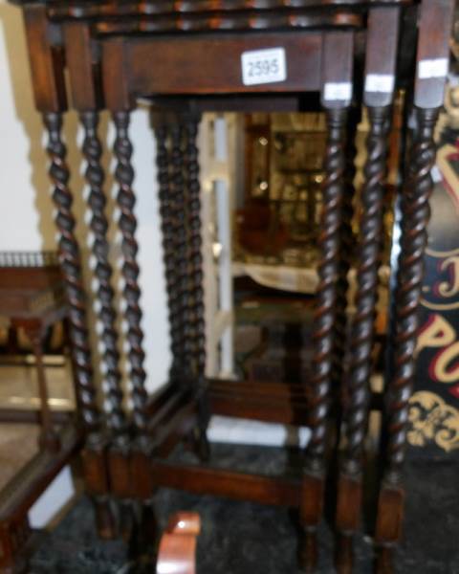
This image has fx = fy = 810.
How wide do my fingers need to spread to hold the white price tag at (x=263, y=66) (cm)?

~4.8 cm

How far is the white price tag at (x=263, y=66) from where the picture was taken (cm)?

~88.5 cm

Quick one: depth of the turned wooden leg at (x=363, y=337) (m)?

~0.933 m

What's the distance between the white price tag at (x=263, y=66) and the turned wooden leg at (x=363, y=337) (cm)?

~32.5 cm

